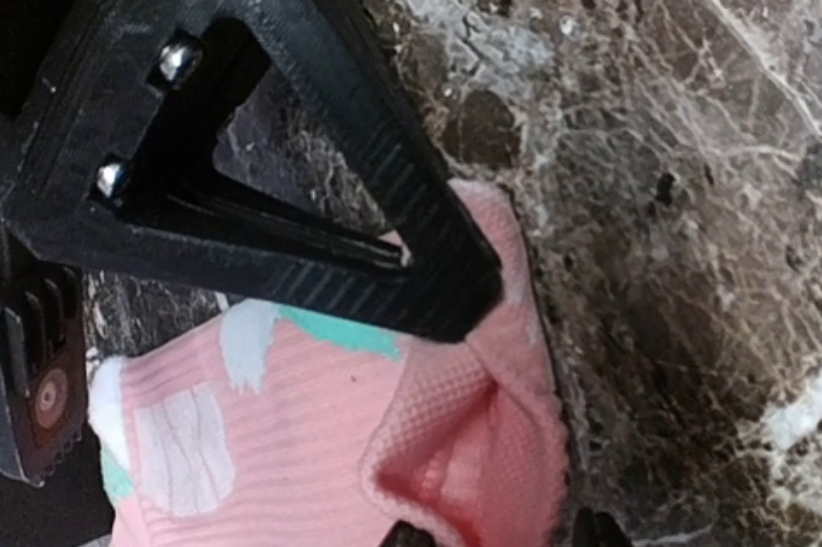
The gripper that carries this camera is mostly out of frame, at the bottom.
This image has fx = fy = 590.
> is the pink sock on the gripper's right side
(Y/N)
N
